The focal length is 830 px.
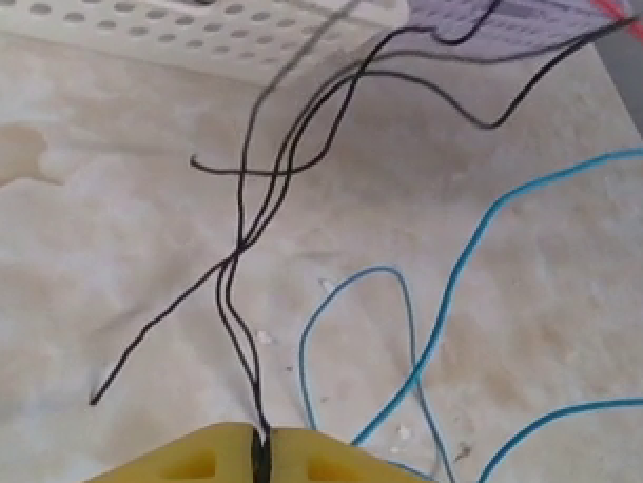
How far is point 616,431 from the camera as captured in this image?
19.77 inches

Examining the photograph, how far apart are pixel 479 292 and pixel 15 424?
0.911 ft

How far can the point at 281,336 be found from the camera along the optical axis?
35.8 centimetres

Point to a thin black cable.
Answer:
(237, 258)

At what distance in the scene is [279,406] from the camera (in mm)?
341

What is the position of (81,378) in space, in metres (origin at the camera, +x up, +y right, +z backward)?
(-0.047, -0.083, -0.287)

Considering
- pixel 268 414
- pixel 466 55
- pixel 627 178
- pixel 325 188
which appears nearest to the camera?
pixel 268 414

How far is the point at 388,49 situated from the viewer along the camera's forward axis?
1.696ft

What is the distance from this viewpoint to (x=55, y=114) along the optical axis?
12.78 inches

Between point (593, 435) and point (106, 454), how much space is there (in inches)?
11.89

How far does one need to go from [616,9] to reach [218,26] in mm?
343

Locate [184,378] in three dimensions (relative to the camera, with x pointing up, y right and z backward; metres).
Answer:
(-0.051, -0.052, -0.316)

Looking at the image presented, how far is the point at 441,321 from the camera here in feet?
1.421

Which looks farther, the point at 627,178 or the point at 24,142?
the point at 627,178

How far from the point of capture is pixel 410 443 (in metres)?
0.383

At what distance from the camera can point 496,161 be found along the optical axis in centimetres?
54.5

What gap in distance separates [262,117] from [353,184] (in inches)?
2.43

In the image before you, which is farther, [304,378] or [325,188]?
[325,188]
